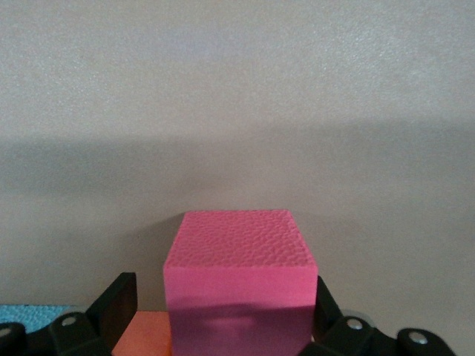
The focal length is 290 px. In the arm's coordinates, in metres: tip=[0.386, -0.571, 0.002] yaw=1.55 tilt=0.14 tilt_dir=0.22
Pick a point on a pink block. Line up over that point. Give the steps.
Pink block: pixel (240, 270)
Where the gripper would land: (221, 289)
Error right in the picture ≈ 0.010 m
Error up in the picture ≈ 0.037 m
Picture right, in the arm's axes = (cos(yaw), sin(yaw)) = (cos(1.55), sin(1.55)) = (0.021, 1.000)
Picture up, in the arm's axes = (-sin(yaw), cos(yaw)) = (-1.000, 0.021)
Move = error right × picture right + error up × picture up = 0.010 × (0.021, 1.000) + 0.037 × (-1.000, 0.021) = (-0.037, 0.011) m
Goal = tip + move = (0.386, -0.571) + (-0.037, 0.011) = (0.349, -0.560) m
Distance to move = √((-0.037)² + 0.011²) = 0.039 m
Lined up before the move (within 0.02 m)? 0.039 ≥ 0.02, so no
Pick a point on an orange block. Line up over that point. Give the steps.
Orange block: pixel (145, 337)
Where the gripper would land: (221, 289)
Error right in the picture ≈ -0.043 m
Error up in the picture ≈ -0.023 m
Picture right, in the arm's axes = (cos(yaw), sin(yaw)) = (cos(1.55), sin(1.55)) = (0.021, 1.000)
Picture up, in the arm's axes = (-sin(yaw), cos(yaw)) = (-1.000, 0.021)
Move = error right × picture right + error up × picture up = -0.043 × (0.021, 1.000) + (-0.023) × (-1.000, 0.021) = (0.022, -0.043) m
Goal = tip + move = (0.386, -0.571) + (0.022, -0.043) = (0.408, -0.614) m
Distance to move = √(0.022² + (-0.043)²) = 0.048 m
Lined up before the move (within 0.02 m)? 0.048 ≥ 0.02, so no
